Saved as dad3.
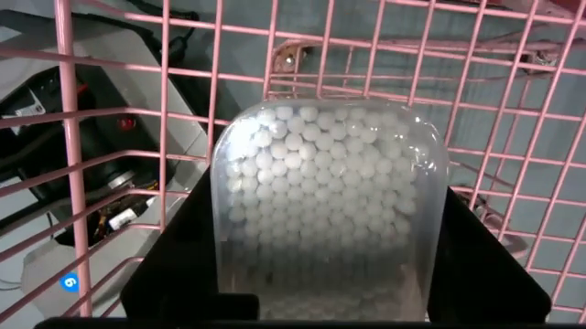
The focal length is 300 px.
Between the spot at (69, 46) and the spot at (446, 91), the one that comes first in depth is the spot at (69, 46).
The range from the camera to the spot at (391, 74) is 70.0 centimeters.
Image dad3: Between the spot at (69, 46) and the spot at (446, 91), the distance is 73.8 centimeters.
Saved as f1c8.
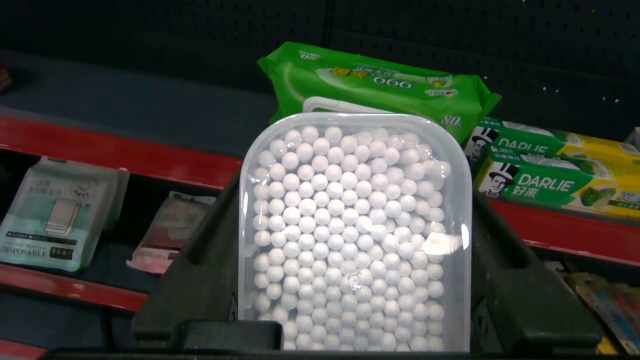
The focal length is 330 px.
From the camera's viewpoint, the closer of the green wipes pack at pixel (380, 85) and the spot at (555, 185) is the green wipes pack at pixel (380, 85).
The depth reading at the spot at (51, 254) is 66.4 centimeters.
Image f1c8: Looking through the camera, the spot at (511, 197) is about 35.0 centimeters away.
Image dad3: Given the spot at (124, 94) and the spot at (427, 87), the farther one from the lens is the spot at (427, 87).
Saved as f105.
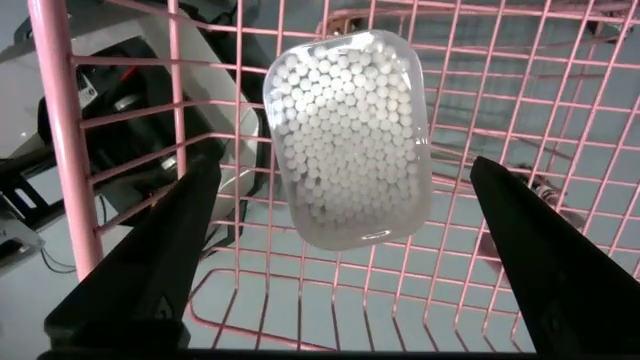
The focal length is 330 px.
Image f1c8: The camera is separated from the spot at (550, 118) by 57.8 centimeters.
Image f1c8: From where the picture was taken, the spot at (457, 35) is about 53.0 centimeters away.
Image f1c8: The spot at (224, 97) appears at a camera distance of 44.3 centimeters.
